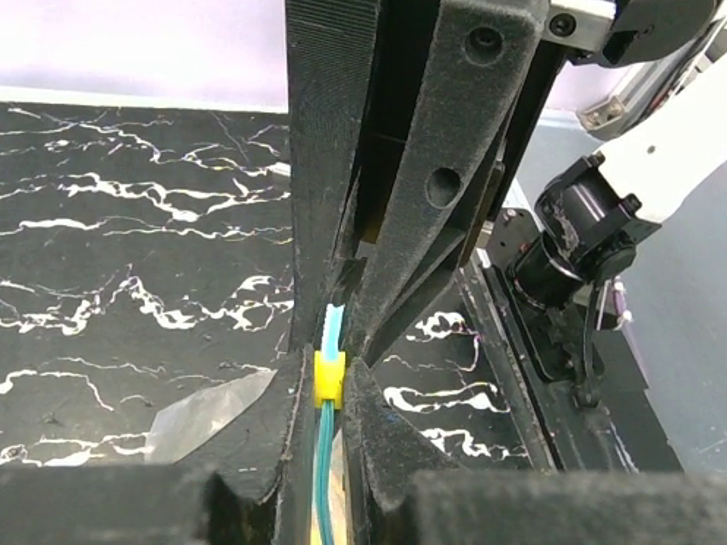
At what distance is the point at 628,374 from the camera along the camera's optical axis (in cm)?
54.5

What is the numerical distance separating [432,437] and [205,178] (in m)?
0.306

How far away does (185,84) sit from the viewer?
0.608 meters

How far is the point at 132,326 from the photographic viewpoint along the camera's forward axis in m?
0.422

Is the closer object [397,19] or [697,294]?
[397,19]

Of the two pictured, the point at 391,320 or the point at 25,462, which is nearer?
the point at 391,320

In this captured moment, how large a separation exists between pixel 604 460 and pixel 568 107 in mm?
497

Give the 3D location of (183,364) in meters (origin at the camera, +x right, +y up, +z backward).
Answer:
(-0.134, -0.068, -0.417)

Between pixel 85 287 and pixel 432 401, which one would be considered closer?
pixel 85 287

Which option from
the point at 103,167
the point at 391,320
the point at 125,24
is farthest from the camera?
the point at 125,24

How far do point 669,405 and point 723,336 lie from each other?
0.140 m

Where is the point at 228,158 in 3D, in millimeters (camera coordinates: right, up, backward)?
(-130, 110, -554)

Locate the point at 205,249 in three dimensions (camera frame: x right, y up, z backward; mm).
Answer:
(-134, 20, -483)

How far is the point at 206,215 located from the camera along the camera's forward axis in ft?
1.658

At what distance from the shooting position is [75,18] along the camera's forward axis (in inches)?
20.76

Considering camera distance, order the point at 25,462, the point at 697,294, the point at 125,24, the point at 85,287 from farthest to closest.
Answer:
1. the point at 697,294
2. the point at 125,24
3. the point at 85,287
4. the point at 25,462

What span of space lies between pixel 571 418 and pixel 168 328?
34.5 centimetres

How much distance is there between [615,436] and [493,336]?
13.3cm

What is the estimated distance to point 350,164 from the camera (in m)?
0.142

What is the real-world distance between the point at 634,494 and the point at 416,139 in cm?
11.3

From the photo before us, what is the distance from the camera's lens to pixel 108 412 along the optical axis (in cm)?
37.9

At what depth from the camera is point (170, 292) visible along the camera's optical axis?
0.449 metres

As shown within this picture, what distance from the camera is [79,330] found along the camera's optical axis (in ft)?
1.334
